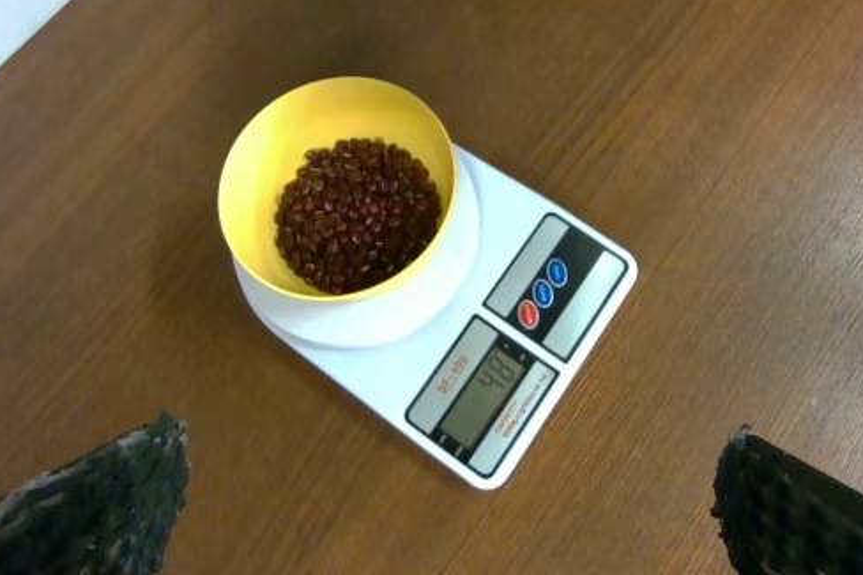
Q: lateral offset of the bowl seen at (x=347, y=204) from the end effector's fingertips. [centimetres] Roughly is fine.
Answer:
left 6 cm
Lateral shift needed to align the end effector with the scale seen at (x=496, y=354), in centimetres? Roughly is fine.
Answer:
right 2 cm
In the approach direction, what's the distance between the fingertips and the scale, in centimetres? Roughly is fine.
Answer:
roughly 19 cm
How far ahead of the fingertips is the bowl, measured along the gripper's pointing direction, in centimetres? Roughly is fine.
Answer:
roughly 22 cm
